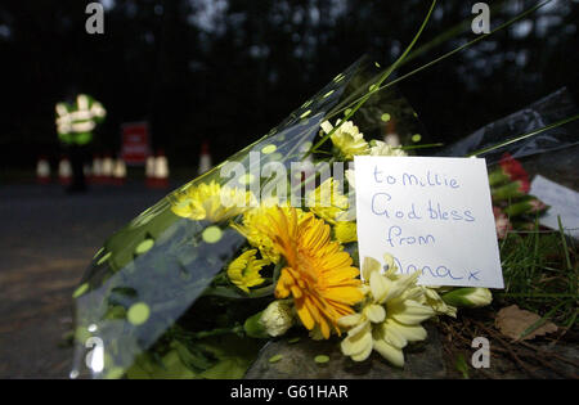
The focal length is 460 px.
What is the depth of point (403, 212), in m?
0.368
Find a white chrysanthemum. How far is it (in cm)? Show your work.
Location: (385, 315)
Opposite edges: (362, 360), (400, 275)
Size in pixels = √((400 - 362)² + (360 - 275)²) = 93 px
True size ≈ 6.1 cm
Depth = focal length × true size / size in pixels = 460 × 6.1 / 93 = 30.2 cm
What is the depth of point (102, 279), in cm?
30.1
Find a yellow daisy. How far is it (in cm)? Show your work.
Location: (313, 270)
Opposite edges: (281, 208), (339, 333)
Size in pixels = √((339 - 281)² + (333 - 208)²) = 138 px
True size ≈ 9.2 cm
Depth = focal length × true size / size in pixels = 460 × 9.2 / 138 = 30.7 cm
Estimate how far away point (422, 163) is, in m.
0.383
